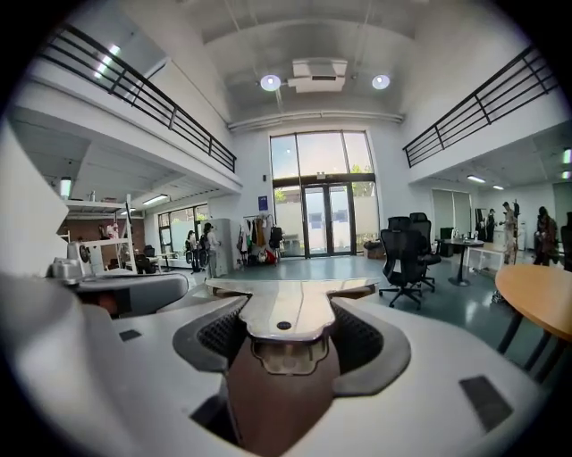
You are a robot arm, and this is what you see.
Q: the depth at the spot at pixel 368,173?
A: 6.7ft
B: 10.0ft
A: B
Q: Depth of the spot at pixel 259,201 from the viewer?
A: 10.5ft
B: 21.4ft
A: A
Q: What's the depth to the spot at pixel 270,206?
A: 5.0ft
B: 2.4ft
C: 22.0ft
D: 10.5ft
A: D
